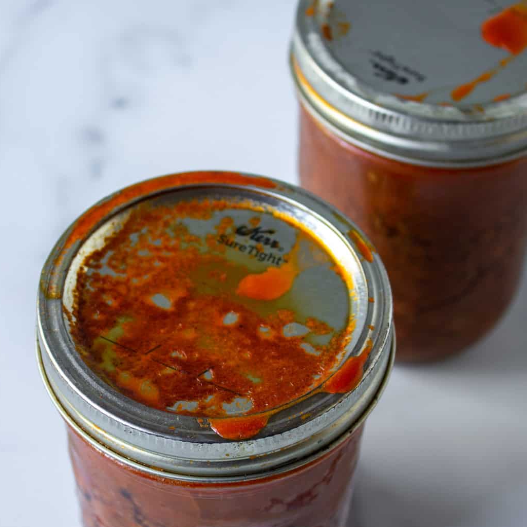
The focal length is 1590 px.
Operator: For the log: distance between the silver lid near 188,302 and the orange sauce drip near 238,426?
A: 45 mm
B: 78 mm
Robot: A
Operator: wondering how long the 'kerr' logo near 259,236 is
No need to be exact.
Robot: 12 mm.
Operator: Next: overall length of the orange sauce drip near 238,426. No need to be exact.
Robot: 13 mm.
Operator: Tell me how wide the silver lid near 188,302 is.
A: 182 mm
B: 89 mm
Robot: B
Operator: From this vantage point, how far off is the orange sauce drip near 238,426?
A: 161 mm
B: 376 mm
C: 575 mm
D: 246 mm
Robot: B
